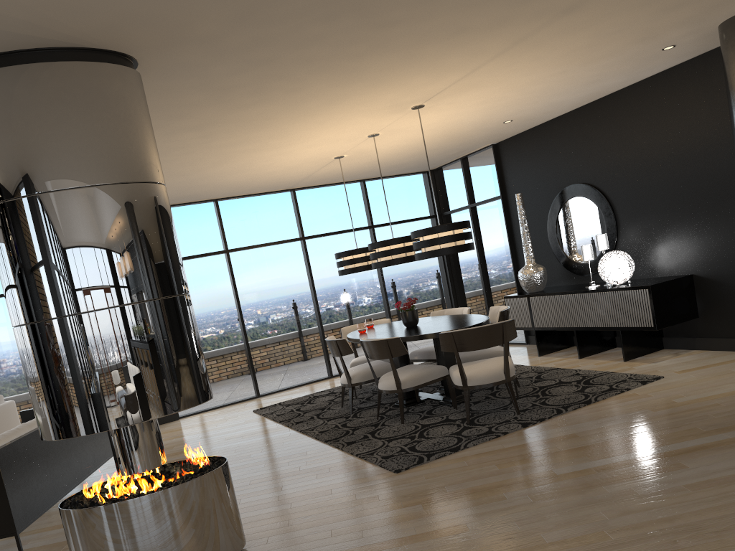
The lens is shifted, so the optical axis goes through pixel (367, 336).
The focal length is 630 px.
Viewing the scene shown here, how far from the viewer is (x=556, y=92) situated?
6.10 metres

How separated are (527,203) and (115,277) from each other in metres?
6.14

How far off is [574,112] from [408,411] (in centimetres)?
390

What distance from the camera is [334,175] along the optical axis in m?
8.42

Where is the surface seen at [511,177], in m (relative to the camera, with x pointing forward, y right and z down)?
(8.27, 1.88, -2.07)

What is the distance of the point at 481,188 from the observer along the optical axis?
885cm

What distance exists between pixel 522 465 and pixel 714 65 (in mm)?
4118

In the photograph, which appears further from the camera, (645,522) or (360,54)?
(360,54)

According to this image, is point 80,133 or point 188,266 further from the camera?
point 188,266

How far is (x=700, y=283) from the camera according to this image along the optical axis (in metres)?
6.17

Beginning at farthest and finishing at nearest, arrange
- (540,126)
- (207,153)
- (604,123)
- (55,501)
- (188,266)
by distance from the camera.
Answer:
(188,266) → (540,126) → (604,123) → (207,153) → (55,501)

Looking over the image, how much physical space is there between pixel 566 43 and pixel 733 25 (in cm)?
131

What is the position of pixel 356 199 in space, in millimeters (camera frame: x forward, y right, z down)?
(9308, -163, -2004)

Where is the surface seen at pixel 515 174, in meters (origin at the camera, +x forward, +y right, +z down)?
(8.20, 1.91, -2.09)

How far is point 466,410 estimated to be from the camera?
5268 millimetres

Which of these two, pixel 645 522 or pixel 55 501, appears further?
pixel 55 501

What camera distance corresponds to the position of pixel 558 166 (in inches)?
295

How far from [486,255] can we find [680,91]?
11.7 feet

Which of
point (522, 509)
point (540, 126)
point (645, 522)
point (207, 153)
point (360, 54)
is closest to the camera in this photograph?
point (645, 522)

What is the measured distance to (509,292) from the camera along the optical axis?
8823 millimetres

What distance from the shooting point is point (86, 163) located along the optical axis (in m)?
3.06

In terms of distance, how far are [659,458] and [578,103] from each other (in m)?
4.50

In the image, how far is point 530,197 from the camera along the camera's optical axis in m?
8.03
